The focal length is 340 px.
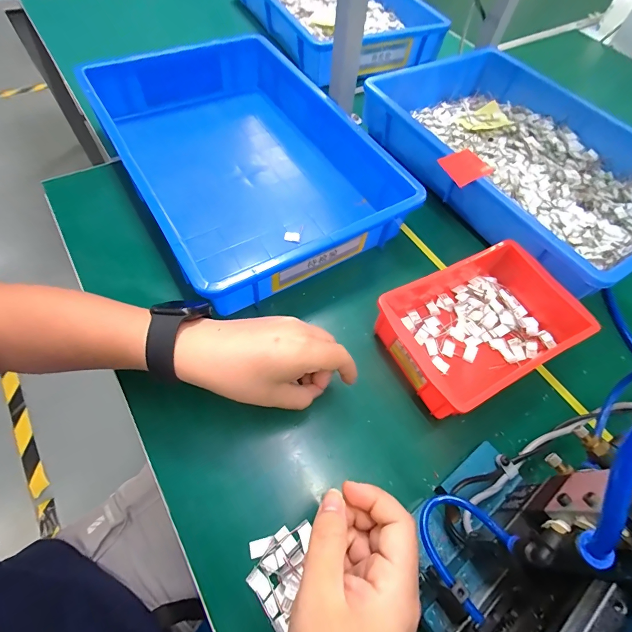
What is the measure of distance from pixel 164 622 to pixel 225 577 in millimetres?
195

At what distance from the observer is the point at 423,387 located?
34.8 centimetres

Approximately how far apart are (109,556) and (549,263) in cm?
63.0

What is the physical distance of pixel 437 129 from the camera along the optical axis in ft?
1.779

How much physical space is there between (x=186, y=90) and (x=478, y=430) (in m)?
0.646

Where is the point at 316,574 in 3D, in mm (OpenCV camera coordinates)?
(0, 153, 204)

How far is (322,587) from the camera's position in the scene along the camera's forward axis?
20.0 cm

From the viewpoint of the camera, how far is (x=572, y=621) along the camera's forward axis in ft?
0.573

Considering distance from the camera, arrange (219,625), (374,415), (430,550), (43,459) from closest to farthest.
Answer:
(430,550) < (219,625) < (374,415) < (43,459)

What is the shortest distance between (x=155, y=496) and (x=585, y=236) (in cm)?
66.8

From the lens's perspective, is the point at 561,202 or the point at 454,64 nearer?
the point at 561,202

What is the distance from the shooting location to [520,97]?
57.2 cm

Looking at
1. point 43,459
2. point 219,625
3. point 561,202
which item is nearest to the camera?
point 219,625

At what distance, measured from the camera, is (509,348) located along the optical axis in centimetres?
38.9

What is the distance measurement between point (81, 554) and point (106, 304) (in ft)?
1.102

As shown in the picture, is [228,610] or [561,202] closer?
[228,610]

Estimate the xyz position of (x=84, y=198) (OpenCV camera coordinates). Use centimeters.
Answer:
(-29.6, -15.0, 44.2)

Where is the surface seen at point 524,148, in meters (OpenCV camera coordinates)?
(0.317, -0.254, 0.524)

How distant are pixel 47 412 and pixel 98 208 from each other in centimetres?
78.0

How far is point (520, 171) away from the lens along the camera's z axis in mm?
499

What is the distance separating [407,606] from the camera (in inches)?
7.49

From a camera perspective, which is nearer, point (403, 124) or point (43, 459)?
point (403, 124)

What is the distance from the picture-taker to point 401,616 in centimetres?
18.8
